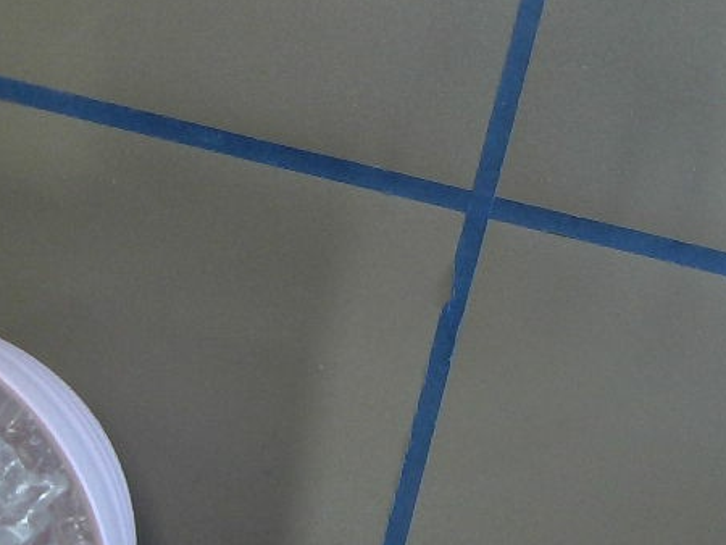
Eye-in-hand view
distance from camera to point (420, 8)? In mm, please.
Around 322 mm
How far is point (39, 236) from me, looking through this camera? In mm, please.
Around 340 mm
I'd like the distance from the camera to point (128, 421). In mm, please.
Around 343 mm
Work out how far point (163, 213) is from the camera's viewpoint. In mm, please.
Around 336 mm
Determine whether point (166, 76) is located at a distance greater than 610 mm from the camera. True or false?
False
